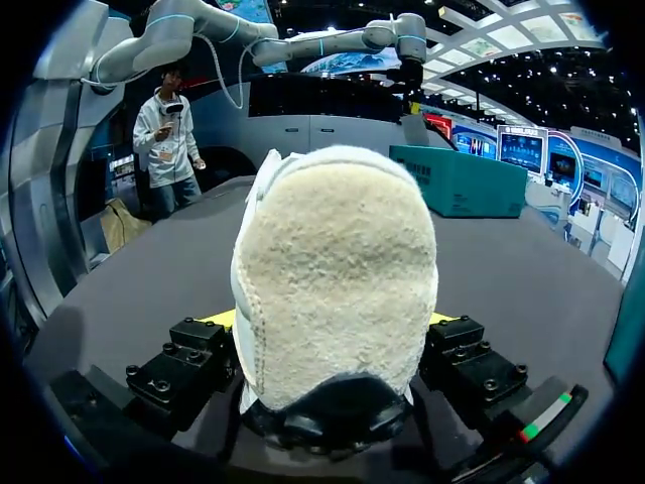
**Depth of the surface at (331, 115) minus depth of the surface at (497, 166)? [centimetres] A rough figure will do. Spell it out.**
one hundred ninety-four centimetres

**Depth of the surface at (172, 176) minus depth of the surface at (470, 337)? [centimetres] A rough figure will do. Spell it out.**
one hundred sixteen centimetres

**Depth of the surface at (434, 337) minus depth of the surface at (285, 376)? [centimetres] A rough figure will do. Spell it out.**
three centimetres

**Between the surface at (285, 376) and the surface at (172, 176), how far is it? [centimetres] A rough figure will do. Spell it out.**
one hundred sixty-eight centimetres

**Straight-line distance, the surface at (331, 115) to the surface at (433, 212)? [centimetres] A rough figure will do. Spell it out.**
two hundred thirty-two centimetres

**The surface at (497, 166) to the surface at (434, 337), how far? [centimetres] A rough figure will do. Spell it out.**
forty-eight centimetres

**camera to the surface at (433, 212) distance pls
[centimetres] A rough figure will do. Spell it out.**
forty-three centimetres

